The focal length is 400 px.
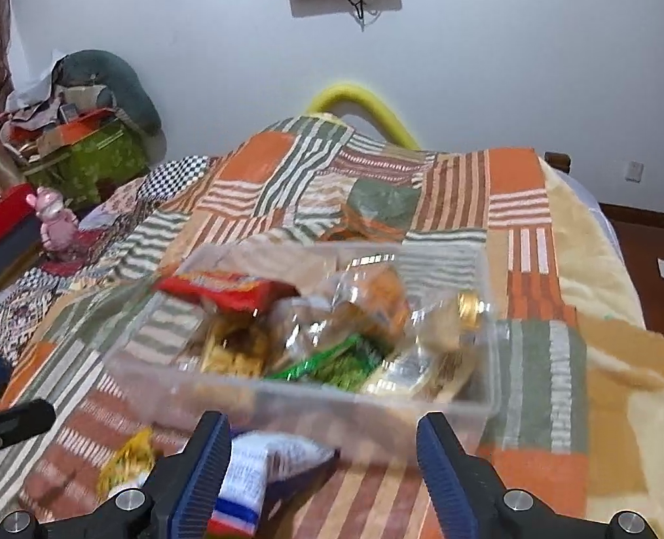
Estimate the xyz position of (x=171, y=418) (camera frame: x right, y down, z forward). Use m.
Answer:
(-0.120, 0.108, 0.269)

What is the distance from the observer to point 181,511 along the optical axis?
68mm

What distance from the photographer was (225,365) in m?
0.270

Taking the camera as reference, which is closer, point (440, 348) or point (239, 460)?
point (239, 460)

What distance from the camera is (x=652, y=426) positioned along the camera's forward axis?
0.210m

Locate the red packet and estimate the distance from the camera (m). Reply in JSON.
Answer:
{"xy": [228, 286], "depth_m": 0.286}

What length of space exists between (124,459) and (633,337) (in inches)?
17.17

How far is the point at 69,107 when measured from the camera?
4.744 feet

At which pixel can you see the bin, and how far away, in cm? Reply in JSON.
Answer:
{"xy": [307, 401], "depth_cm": 20.9}

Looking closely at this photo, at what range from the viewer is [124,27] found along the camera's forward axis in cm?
143.0

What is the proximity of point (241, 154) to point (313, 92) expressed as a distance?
87.2 centimetres

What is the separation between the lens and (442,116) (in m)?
1.506

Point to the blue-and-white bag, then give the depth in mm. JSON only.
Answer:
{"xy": [268, 466], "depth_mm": 182}

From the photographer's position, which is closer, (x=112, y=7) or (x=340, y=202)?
(x=340, y=202)

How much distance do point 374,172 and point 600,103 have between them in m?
1.223

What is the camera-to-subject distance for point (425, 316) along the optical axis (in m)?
0.228

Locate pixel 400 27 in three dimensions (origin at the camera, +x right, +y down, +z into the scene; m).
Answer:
(0.259, -0.926, 1.323)

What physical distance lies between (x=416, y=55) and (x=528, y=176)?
0.998 m

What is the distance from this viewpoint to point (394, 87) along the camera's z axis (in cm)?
147.7

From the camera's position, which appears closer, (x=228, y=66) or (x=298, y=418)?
(x=298, y=418)

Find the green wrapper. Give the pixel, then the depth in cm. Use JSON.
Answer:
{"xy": [333, 365], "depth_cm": 26.5}
